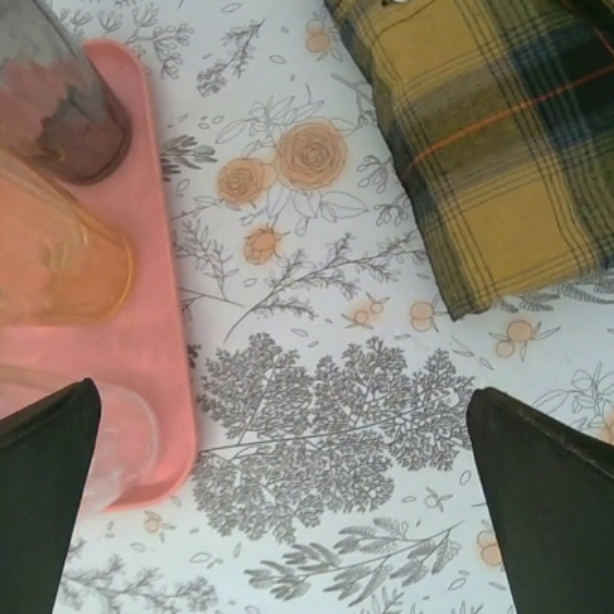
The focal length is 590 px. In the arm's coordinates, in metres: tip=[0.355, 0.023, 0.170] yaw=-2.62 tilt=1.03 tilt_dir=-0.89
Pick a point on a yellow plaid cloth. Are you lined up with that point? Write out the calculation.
Yellow plaid cloth: at (566, 138)
Where the gripper would land if it went straight down: (362, 404)
Gap right in the picture: about 0.096 m
Gap up in the picture: about 0.115 m
Picture right, in the arm's axes = (cos(yaw), sin(yaw)) = (cos(-2.62), sin(-2.62)) = (-0.867, -0.498)
Picture up, in the arm's axes = (-sin(yaw), cos(yaw)) = (0.498, -0.867)
Move = gap right * picture right + gap up * picture up = 0.096 * (-0.867, -0.498) + 0.115 * (0.498, -0.867) = (-0.026, -0.148) m
Goal = tip + move = (0.355, 0.023) + (-0.026, -0.148) = (0.329, -0.125) m
Distance to move = sqrt((-0.026)^2 + (-0.148)^2) = 0.150 m
Lined up (within 0.02 m)? 0.150 >= 0.02, so no
